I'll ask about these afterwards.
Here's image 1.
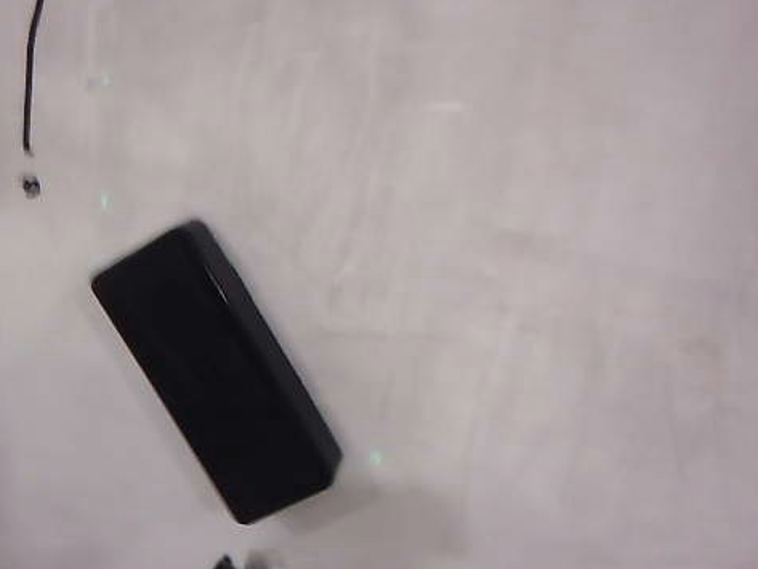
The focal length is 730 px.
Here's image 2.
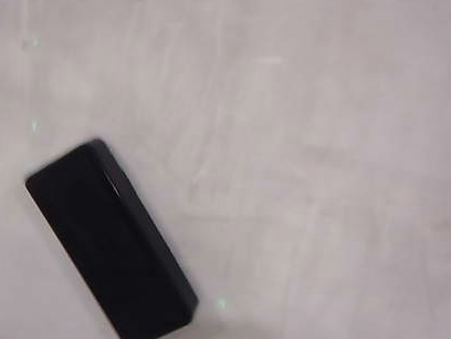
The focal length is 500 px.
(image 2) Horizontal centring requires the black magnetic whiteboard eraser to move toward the right.
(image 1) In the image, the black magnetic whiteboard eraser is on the left.
